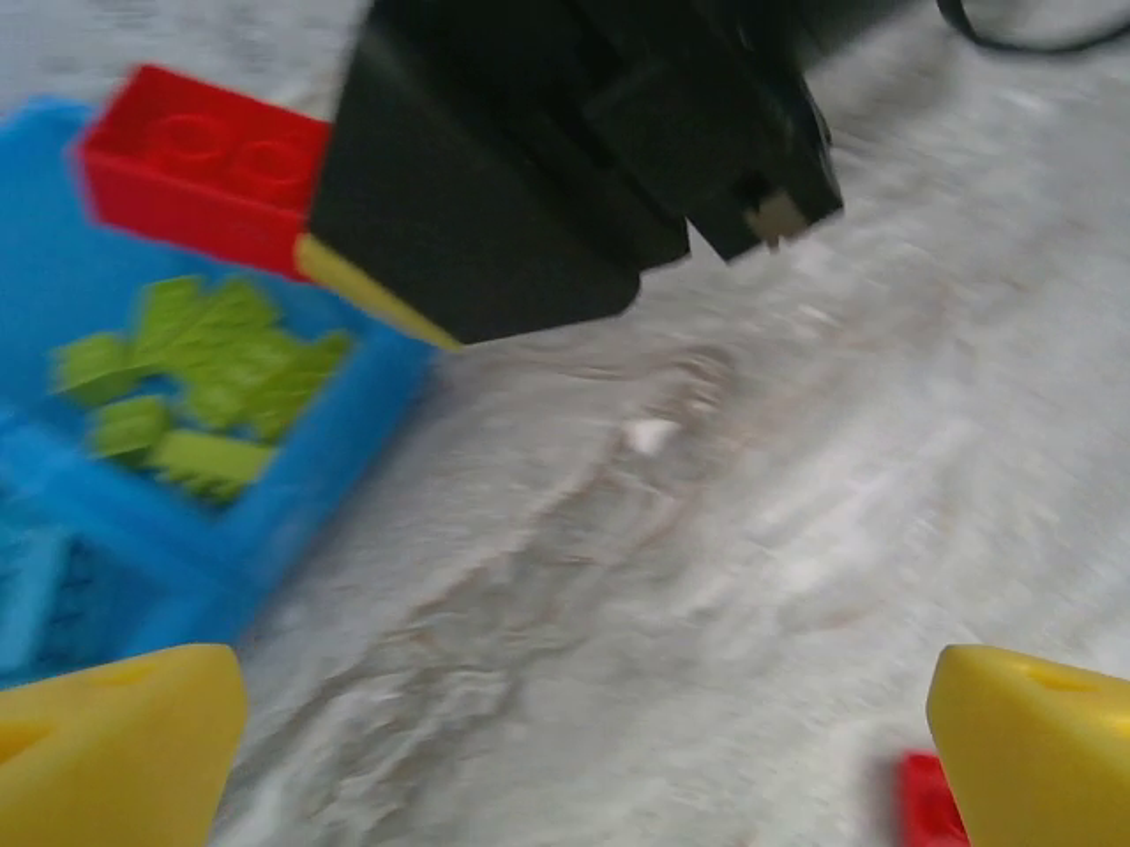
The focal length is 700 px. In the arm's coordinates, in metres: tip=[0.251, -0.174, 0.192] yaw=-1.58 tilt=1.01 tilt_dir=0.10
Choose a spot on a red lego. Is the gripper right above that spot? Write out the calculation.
Red lego: at (198, 166)
Spot straight below the gripper: (675, 790)
Error right in the picture ≈ -0.074 m
Error up in the picture ≈ 0.096 m
Picture right, in the arm's axes = (cos(yaw), sin(yaw)) = (cos(-1.58), sin(-1.58)) = (-0.009, -1.000)
Picture up, in the arm's axes = (-sin(yaw), cos(yaw)) = (1.000, -0.009)
Move = error right × picture right + error up × picture up = -0.074 × (-0.009, -1.000) + 0.096 × (1.000, -0.009) = (0.097, 0.073) m
Goal = tip + move = (0.251, -0.174) + (0.097, 0.073) = (0.348, -0.101) m
Length of the move = √(0.097² + 0.073²) = 0.121 m
Lined up (within 0.02 m)? 0.121 ≥ 0.02, so no
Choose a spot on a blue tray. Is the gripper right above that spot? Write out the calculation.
Blue tray: at (198, 565)
Spot straight below the gripper: (675, 790)
Error right in the picture ≈ -0.165 m
Error up in the picture ≈ 0.070 m
Picture right, in the arm's axes = (cos(yaw), sin(yaw)) = (cos(-1.58), sin(-1.58)) = (-0.009, -1.000)
Picture up, in the arm's axes = (-sin(yaw), cos(yaw)) = (1.000, -0.009)
Move = error right × picture right + error up × picture up = -0.165 × (-0.009, -1.000) + 0.070 × (1.000, -0.009) = (0.071, 0.164) m
Goal = tip + move = (0.251, -0.174) + (0.071, 0.164) = (0.322, -0.010) m
Length of the move = √(0.071² + 0.164²) = 0.179 m
Lined up (within 0.02 m)? 0.179 ≥ 0.02, so no
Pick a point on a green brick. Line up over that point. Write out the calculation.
Green brick: at (92, 366)
Spot straight below the gripper: (675, 790)
Error right in the picture ≈ -0.297 m
Error up in the picture ≈ 0.203 m
Picture right, in the arm's axes = (cos(yaw), sin(yaw)) = (cos(-1.58), sin(-1.58)) = (-0.009, -1.000)
Picture up, in the arm's axes = (-sin(yaw), cos(yaw)) = (1.000, -0.009)
Move = error right × picture right + error up × picture up = -0.297 × (-0.009, -1.000) + 0.203 × (1.000, -0.009) = (0.206, 0.295) m
Goal = tip + move = (0.251, -0.174) + (0.206, 0.295) = (0.457, 0.121) m
Length of the move = √(0.206² + 0.295²) = 0.360 m
Lined up before moving (within 0.02 m)? 0.360 ≥ 0.02, so no
